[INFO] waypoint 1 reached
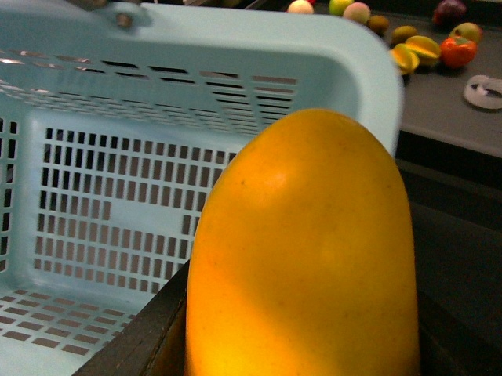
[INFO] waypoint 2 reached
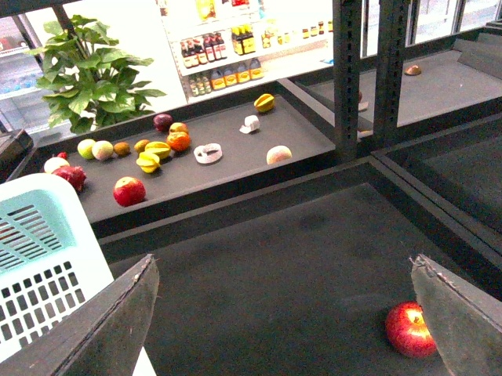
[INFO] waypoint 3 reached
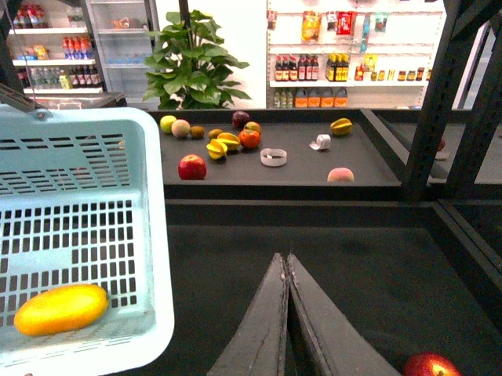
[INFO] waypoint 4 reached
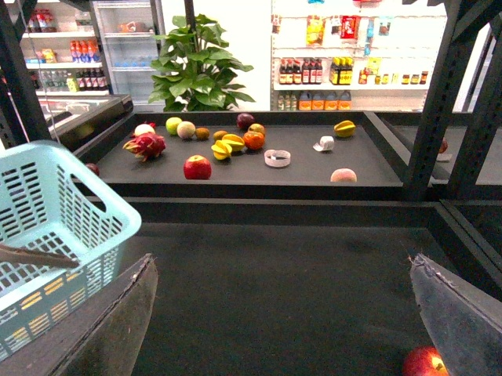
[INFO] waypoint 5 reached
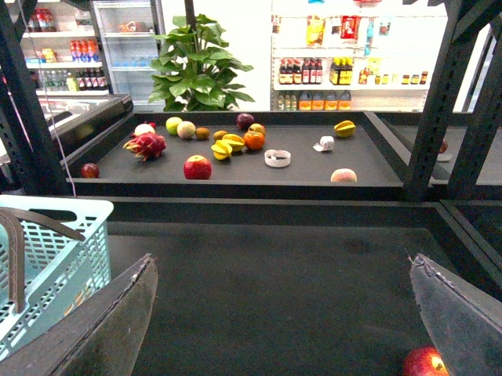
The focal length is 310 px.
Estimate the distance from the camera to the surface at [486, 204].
812 millimeters.

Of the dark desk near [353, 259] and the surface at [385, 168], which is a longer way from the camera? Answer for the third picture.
Farther: the surface at [385, 168]

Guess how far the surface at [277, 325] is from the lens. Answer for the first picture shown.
I'd say 60 millimeters.

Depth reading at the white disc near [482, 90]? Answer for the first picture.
736 millimeters or so.

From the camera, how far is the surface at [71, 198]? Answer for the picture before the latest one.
It's about 585 millimeters away.

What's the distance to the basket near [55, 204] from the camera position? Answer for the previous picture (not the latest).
Its depth is about 626 millimeters.

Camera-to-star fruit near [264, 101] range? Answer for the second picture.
Approximately 1333 millimeters.

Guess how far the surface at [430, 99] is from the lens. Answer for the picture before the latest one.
Depth: 707 millimeters.

